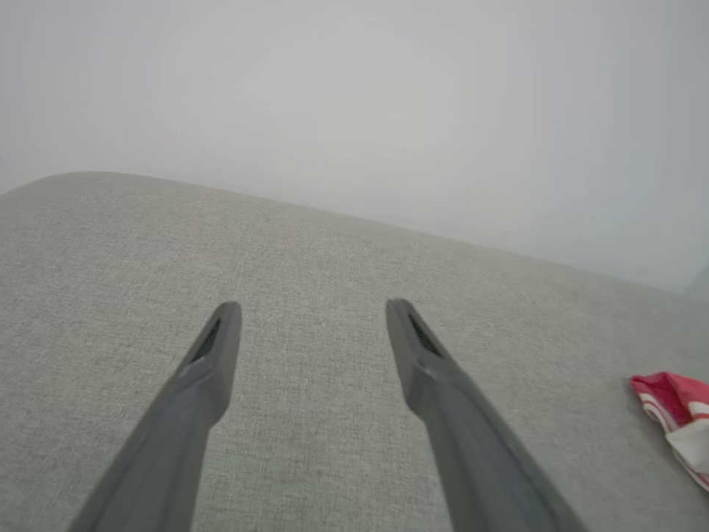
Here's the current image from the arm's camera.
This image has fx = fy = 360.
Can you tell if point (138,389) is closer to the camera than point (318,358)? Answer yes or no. yes
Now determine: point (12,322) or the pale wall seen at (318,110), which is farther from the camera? The pale wall seen at (318,110) sits farther back.
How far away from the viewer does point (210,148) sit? 51.9 centimetres, roughly.
